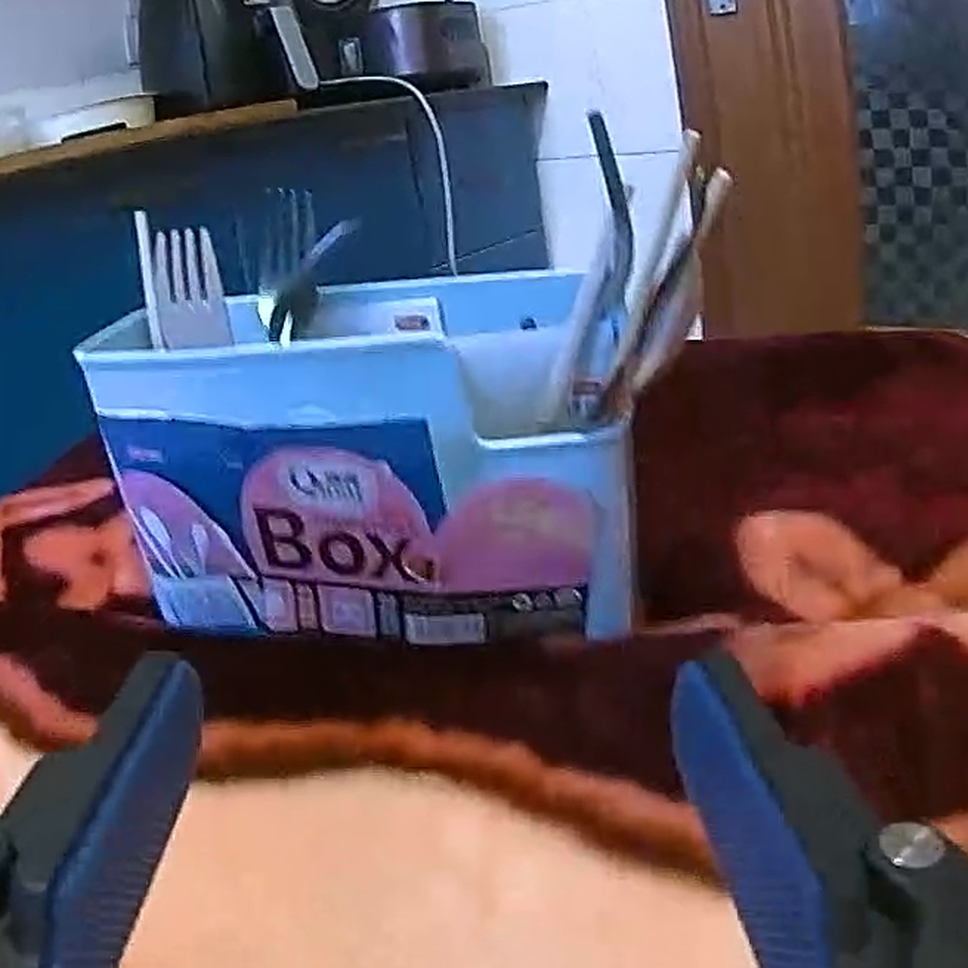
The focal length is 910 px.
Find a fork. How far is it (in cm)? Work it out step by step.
Position in the image: (188, 278)
Edges: (186, 229), (196, 348)
Size in pixels = √((196 - 186)² + (348 - 229)²) = 119 px
Actual size ≈ 3.9 cm
Depth = focal length · actual size / size in pixels = 910 · 3.9 / 119 = 29.8 cm
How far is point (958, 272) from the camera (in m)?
1.28
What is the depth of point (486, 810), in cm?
22.3
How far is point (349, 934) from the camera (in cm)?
19.0
